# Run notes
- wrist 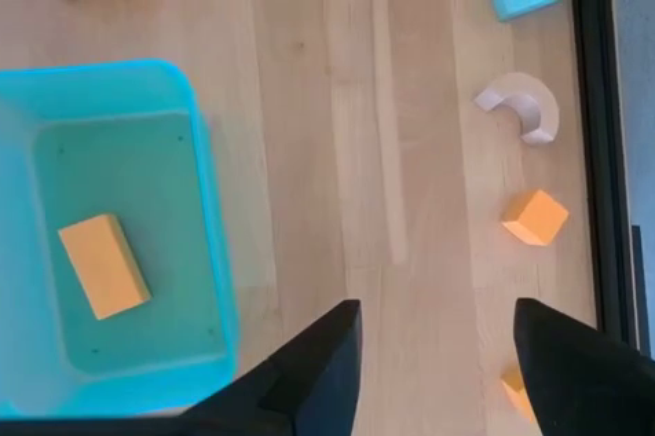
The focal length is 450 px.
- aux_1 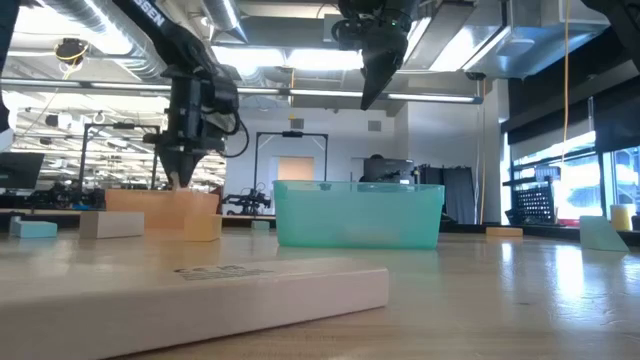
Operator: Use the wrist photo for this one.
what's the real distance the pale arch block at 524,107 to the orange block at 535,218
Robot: approx. 3.2 inches
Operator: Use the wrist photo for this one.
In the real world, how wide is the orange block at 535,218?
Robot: approx. 1.6 inches
